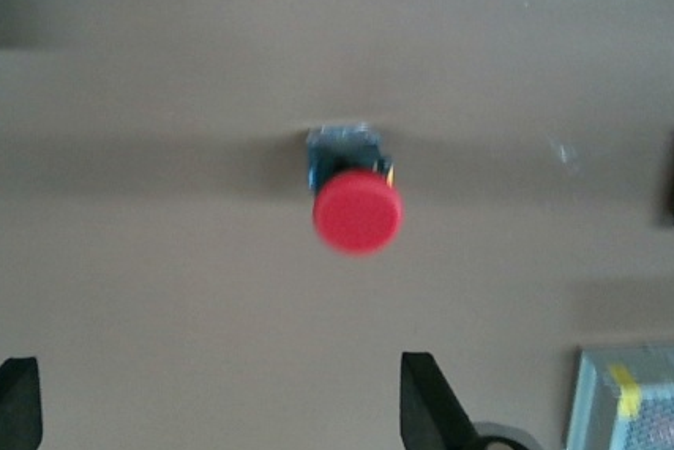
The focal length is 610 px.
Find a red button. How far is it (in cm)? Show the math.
Location: (357, 209)
Edge pixels: (328, 242), (387, 183)
Apparent size = sqrt((387 - 328)**2 + (242 - 183)**2) = 83 px
True size ~ 3.6 cm
Depth = focal length * true size / apparent size = 610 * 3.6 / 83 = 26.5 cm
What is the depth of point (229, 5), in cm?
30.3
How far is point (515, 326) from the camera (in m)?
0.374
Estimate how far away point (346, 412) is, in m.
0.395
